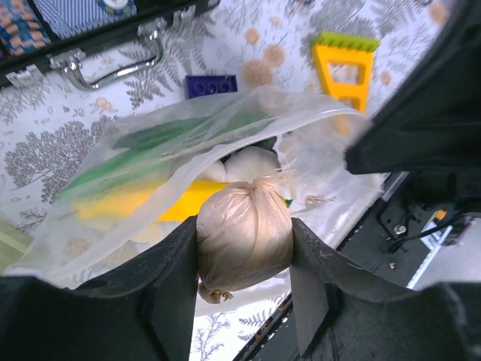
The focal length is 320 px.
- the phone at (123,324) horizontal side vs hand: Phone not found.
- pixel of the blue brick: (210,85)
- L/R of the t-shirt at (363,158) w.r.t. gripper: Not in frame.
